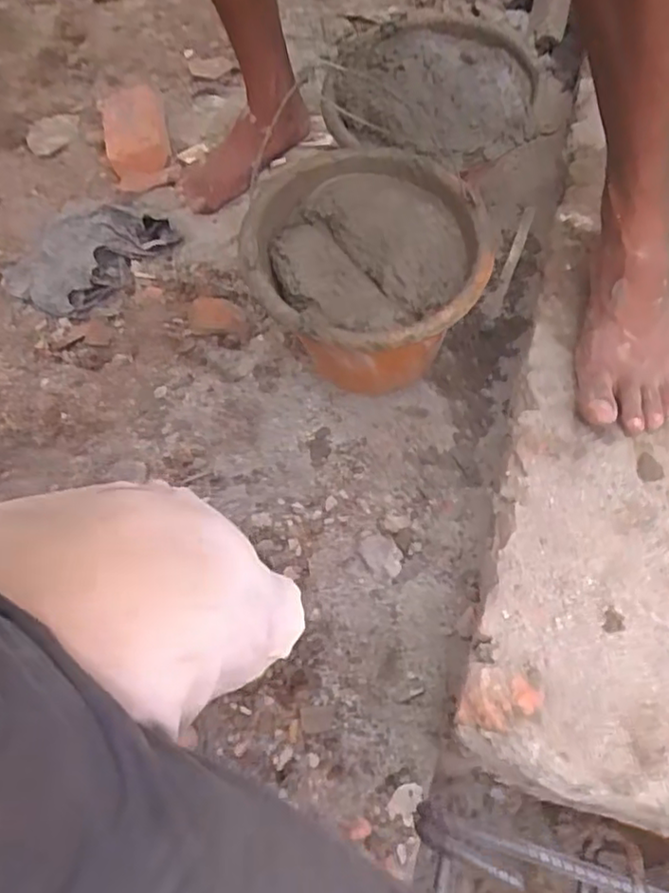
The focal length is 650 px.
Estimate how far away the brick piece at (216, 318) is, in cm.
80.7
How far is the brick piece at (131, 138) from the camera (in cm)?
97.8
